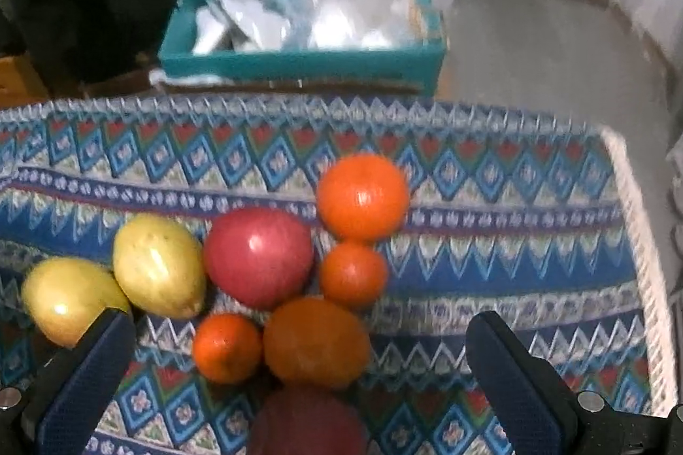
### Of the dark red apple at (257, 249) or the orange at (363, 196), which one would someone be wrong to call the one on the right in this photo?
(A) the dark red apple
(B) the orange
(A)

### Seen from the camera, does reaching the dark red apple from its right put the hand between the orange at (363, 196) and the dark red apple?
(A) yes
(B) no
(A)

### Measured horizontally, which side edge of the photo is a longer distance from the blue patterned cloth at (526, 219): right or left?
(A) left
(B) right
(A)

